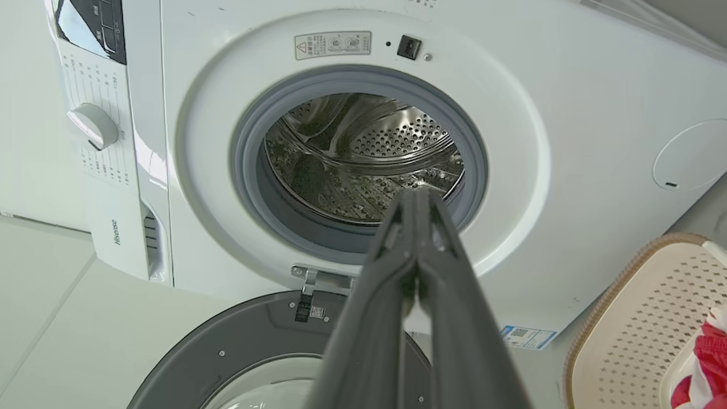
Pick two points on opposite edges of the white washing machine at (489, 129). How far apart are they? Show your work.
Physical size ~ 81.5 cm
Edge pixels: (57, 60), (726, 168)
Size in the image = sqrt((726 - 57)**2 + (168 - 60)**2) = 678 px
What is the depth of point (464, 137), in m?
0.486
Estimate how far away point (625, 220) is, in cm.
56.5
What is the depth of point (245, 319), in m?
0.581
